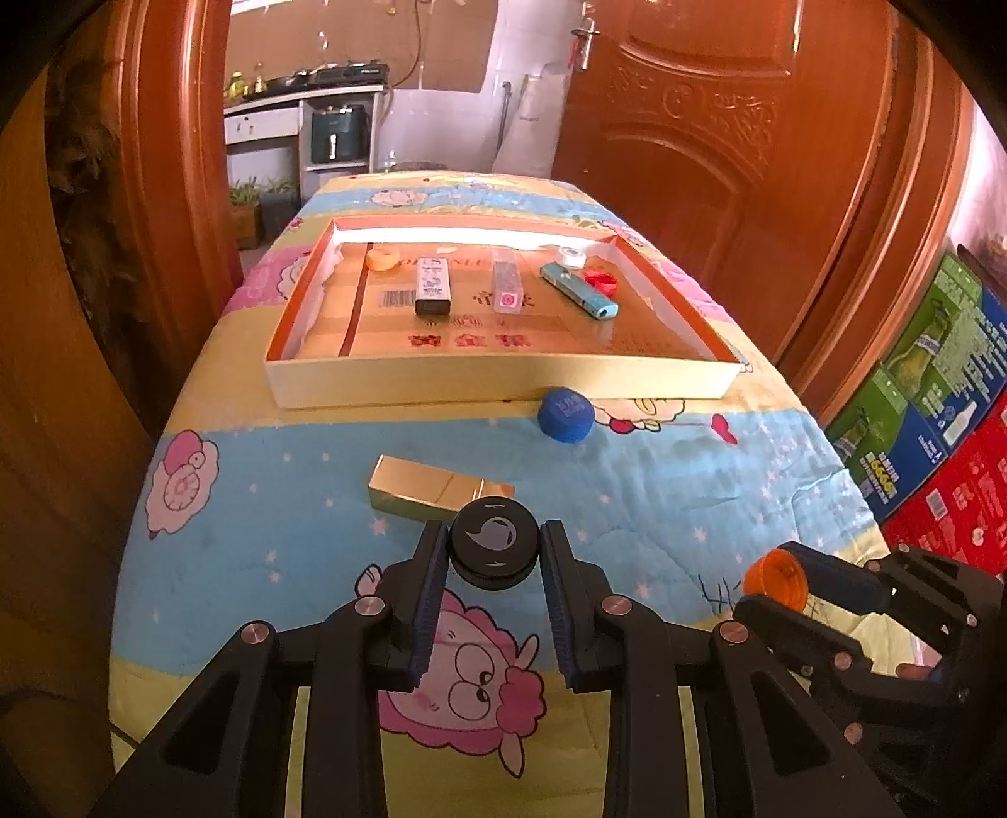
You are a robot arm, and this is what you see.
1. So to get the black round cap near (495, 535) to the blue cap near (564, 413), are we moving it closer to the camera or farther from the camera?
farther
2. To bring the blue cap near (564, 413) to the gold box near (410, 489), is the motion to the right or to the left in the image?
left
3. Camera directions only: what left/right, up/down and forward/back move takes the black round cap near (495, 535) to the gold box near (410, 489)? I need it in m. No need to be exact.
left by 0.03, up by 0.01 and forward by 0.04
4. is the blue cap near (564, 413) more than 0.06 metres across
No
